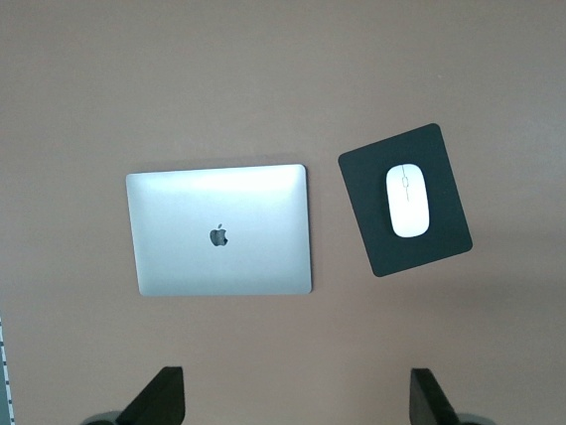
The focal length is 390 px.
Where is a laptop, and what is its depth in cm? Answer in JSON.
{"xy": [216, 232], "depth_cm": 64.0}
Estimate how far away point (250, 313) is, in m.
0.67
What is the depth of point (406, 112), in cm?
59.2
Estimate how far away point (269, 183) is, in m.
0.62
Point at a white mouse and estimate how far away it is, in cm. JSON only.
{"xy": [404, 179], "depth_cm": 57.6}
